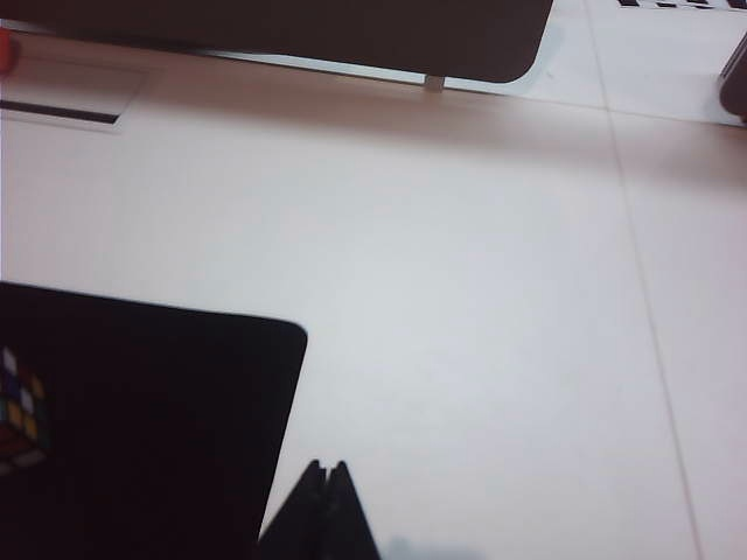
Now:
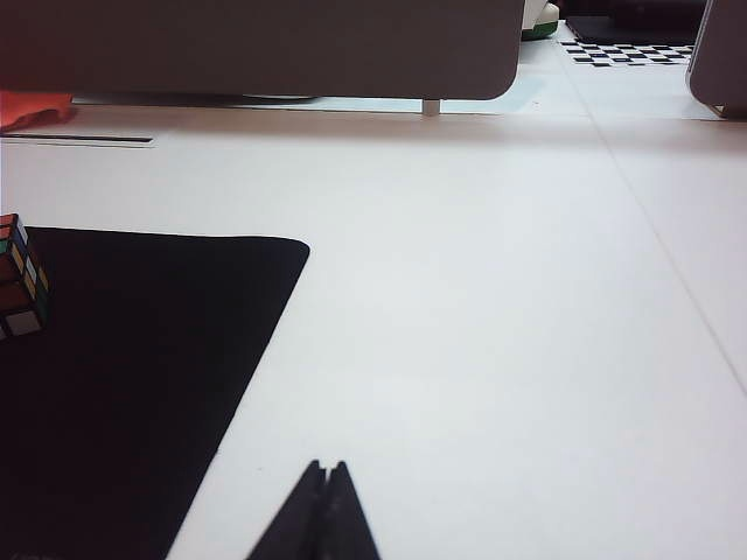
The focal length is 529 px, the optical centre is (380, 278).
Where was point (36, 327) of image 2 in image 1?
[41, 457]
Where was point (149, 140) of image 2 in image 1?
[114, 120]
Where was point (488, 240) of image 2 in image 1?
[488, 327]
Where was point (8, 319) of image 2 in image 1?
[14, 459]
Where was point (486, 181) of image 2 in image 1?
[490, 223]
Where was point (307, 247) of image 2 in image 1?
[304, 335]
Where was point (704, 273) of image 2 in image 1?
[689, 389]
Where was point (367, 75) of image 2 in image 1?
[365, 42]
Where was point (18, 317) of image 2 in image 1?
[23, 458]
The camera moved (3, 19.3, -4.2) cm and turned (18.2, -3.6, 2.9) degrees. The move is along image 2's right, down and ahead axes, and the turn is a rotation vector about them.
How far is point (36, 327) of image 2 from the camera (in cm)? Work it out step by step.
Match in image 1: (41, 457)
Lens distortion: small
Corrected for the turn = (41, 457) rotated by (-18.2, 3.6, -2.9) degrees = (45, 682)
Parallax in y = 682 - 327 = 355 px
Pixels from centre = 682 - 278 = 404 px
Depth = (focal length * move down - pixels from centre * move ahead) / parallax = (529 * 19.3 - 404 * (-4.2)) / 355 = (10209.7 - (-1696.8)) / 355 = 11906.5 / 355 = 33.5 cm
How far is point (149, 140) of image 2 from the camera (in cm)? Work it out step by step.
Match in image 1: (114, 120)
Lens distortion: small
Corrected for the turn = (114, 120) rotated by (-18.2, 3.6, -2.9) degrees = (161, 306)
Parallax in y = 306 - 140 = 166 px
Pixels from centre = 306 - 278 = 28 px
Depth = (focal length * move down - pixels from centre * move ahead) / parallax = (529 * 19.3 - 28 * (-4.2)) / 166 = (10209.7 - (-117.6)) / 166 = 10327.3 / 166 = 62.2 cm
